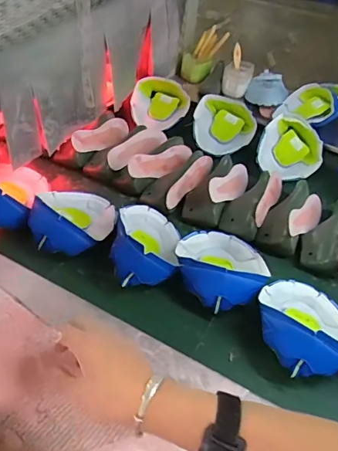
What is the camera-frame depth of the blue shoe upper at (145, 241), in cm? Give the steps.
Opposite edges: (145, 205), (145, 284)
Real span parallel to the image plane ≈ 15.5 cm
Span in the image = 284 - 205 = 79 px
Focal length ≈ 430 px
Distance = focal length · real span / span in the image = 430 · 15.5 / 79 = 84.4 cm
